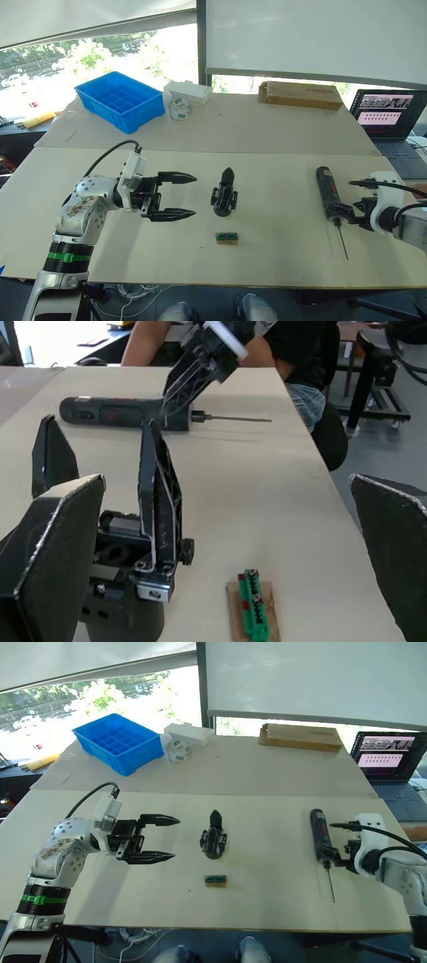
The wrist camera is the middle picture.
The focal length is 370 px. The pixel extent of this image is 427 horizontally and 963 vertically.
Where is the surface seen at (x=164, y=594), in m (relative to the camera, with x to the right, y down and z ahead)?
(-0.024, 0.055, 0.184)

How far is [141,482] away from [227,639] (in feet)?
0.394

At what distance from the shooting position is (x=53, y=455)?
16.7 cm

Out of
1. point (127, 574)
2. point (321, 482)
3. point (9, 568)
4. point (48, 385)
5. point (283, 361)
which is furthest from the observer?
point (283, 361)

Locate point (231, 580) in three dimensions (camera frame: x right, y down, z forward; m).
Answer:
(0.012, 0.068, 0.262)

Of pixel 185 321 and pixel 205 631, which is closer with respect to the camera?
pixel 205 631

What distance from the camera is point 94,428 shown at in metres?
0.438

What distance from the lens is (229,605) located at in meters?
0.246

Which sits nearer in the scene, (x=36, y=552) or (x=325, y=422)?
(x=36, y=552)

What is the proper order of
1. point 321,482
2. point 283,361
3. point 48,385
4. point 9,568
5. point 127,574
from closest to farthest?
1. point 9,568
2. point 127,574
3. point 321,482
4. point 48,385
5. point 283,361

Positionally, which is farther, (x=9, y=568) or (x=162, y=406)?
(x=162, y=406)

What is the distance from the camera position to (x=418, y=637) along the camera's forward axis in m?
0.076

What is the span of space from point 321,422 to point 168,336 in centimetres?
47.3

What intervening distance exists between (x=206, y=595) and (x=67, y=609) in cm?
18.6

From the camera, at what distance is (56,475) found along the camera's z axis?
0.561ft

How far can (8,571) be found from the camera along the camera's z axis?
2.36 inches

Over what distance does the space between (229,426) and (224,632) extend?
0.874 feet

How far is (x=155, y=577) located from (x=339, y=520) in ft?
0.622

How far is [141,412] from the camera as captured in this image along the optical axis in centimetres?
41.1

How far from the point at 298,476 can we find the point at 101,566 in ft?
0.768

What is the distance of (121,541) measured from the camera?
0.687 ft

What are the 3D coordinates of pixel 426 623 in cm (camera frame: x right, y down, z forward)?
(4.1, 2.7, 7.4)

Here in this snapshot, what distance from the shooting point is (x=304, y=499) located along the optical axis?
34.2 cm
